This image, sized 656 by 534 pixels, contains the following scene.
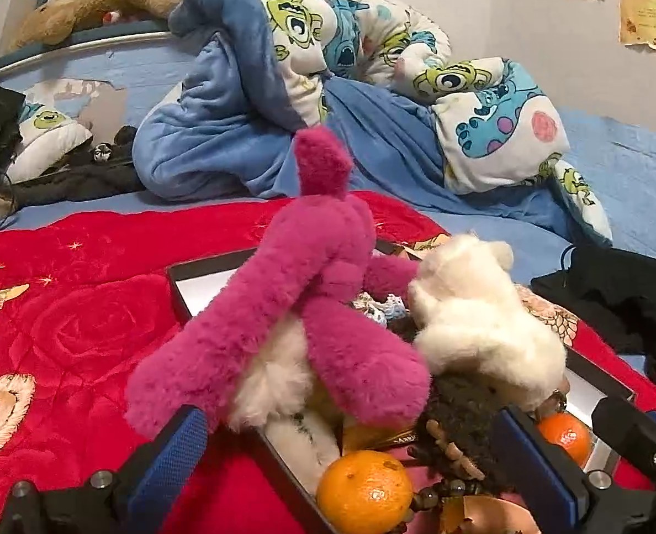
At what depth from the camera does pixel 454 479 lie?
0.428 ft

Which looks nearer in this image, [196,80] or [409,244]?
[409,244]

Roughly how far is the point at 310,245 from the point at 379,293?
0.300ft

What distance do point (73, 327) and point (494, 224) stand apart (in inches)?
29.47

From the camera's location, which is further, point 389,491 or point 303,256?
point 303,256

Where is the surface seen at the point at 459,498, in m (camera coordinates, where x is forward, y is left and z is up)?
(0.098, -0.049, -0.086)

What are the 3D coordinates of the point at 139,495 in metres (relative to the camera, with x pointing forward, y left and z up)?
(0.058, 0.046, -0.052)

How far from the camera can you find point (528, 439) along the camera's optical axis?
0.074 m

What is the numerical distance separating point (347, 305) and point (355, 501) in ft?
0.290

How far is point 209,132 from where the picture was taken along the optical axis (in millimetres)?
619

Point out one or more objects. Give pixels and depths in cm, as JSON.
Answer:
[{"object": "pink plush toy", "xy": [304, 315], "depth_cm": 15.1}, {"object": "orange", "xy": [365, 493], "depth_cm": 10.6}, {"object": "black box", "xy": [287, 474], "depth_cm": 11.1}]

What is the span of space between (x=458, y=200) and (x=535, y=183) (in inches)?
9.03

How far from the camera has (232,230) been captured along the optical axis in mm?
446

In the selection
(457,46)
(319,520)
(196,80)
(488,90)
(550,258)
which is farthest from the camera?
(457,46)

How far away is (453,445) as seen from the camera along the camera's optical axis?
135 millimetres

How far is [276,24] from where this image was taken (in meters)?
0.541

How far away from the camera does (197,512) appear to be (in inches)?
4.69

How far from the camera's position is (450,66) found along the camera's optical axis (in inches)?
30.22
